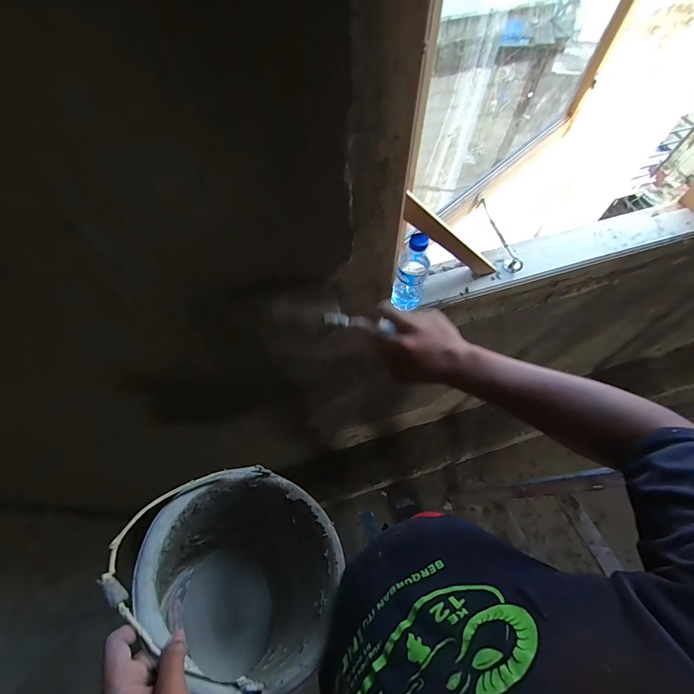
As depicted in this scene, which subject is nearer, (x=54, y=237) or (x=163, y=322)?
(x=54, y=237)

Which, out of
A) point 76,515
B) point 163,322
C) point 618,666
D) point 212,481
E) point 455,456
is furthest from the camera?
point 455,456

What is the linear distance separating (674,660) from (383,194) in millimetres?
435

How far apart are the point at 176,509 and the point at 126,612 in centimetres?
12.3

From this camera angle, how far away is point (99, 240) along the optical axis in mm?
321

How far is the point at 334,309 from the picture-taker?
480 millimetres

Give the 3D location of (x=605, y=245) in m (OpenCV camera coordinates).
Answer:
(0.555, -0.218, 0.708)

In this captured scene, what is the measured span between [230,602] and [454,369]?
53.7 cm

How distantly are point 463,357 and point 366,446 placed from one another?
1.089 meters

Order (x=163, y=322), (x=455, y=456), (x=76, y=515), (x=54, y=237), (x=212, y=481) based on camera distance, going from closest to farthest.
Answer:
(x=54, y=237), (x=163, y=322), (x=212, y=481), (x=76, y=515), (x=455, y=456)

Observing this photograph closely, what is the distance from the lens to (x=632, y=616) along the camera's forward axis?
21.0cm

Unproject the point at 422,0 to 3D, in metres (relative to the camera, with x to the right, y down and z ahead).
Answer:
(0.057, -0.261, 0.248)

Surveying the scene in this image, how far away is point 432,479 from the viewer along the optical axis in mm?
1476

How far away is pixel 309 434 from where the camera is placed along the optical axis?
1111 mm

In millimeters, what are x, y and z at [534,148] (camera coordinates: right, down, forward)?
(435, -461, 763)

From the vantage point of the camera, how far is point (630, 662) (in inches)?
7.44

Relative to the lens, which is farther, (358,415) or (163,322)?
(358,415)

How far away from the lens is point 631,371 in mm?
1547

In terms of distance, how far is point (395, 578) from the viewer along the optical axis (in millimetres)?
391

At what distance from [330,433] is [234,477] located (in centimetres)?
57.4

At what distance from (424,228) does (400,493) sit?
3.934ft

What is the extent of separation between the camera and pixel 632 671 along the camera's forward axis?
0.185 meters

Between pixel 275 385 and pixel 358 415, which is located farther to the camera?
pixel 358 415
